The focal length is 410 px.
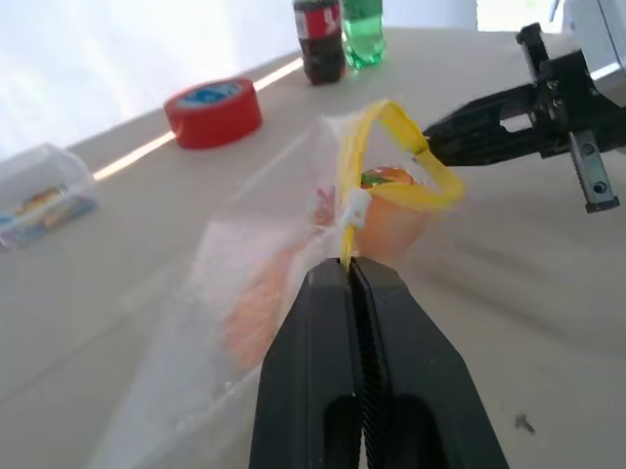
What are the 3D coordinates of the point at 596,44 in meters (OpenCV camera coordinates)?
(0.121, -0.081, 0.173)

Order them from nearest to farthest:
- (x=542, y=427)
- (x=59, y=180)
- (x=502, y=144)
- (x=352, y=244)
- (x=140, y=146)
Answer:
(x=352, y=244)
(x=542, y=427)
(x=502, y=144)
(x=59, y=180)
(x=140, y=146)

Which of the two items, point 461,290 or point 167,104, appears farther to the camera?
point 167,104

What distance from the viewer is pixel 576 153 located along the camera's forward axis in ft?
0.681

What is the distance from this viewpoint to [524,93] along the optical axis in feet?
0.701

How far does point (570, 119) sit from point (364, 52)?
47.5cm

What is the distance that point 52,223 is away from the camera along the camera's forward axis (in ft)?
1.311

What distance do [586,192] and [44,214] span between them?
1.457ft

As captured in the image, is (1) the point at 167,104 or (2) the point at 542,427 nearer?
(2) the point at 542,427

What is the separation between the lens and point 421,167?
20.5cm

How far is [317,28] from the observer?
1.809 feet

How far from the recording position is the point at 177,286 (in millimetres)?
285

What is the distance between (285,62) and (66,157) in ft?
1.451

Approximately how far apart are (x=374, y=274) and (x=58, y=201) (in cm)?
41.3

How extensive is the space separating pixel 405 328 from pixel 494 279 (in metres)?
0.187

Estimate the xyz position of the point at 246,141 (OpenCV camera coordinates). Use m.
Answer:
(-0.080, -0.112, 0.488)

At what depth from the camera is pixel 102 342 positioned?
0.255 m

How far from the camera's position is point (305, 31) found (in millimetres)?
557

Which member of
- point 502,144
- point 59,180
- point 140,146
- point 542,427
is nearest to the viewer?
point 542,427

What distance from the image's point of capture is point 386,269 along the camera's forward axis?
0.284 ft

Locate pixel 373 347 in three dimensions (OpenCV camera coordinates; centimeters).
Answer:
(1.0, 1.9, 6.7)

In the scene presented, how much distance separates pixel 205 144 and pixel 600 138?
399 mm

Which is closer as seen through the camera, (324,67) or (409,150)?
(409,150)
